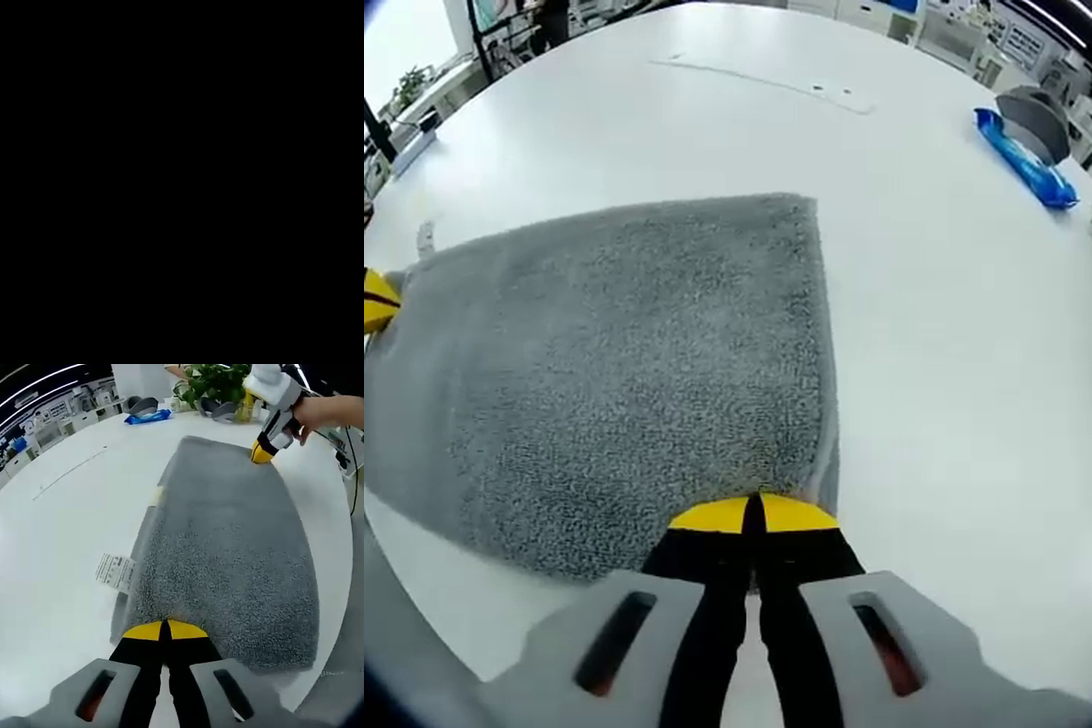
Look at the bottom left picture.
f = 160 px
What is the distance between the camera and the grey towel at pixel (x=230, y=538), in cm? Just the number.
15.0
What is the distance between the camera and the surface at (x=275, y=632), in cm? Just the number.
10.3
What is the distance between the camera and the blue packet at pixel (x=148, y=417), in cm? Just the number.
44.9
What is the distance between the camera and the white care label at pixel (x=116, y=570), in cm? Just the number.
13.8
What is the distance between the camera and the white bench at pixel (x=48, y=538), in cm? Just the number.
17.9
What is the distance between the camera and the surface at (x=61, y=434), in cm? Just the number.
141.4
